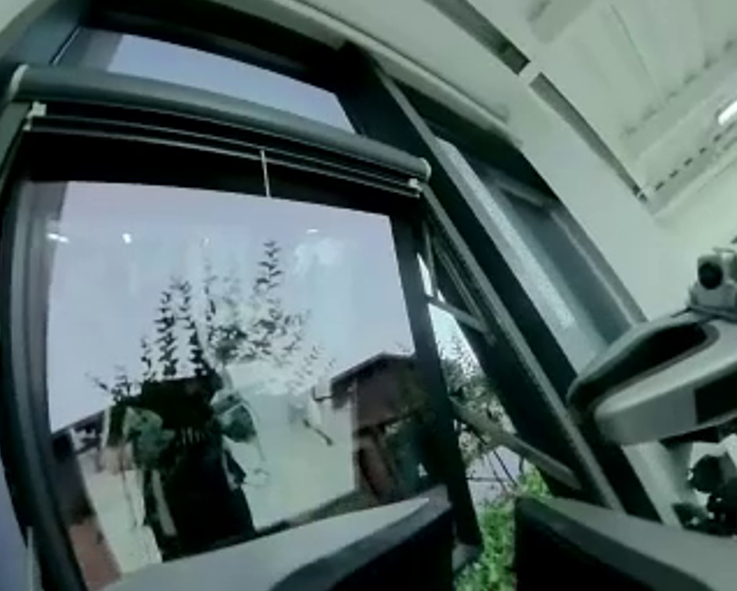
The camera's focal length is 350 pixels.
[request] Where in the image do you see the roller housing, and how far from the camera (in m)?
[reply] 221,126, 0.492 meters
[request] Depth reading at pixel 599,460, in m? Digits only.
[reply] 0.433
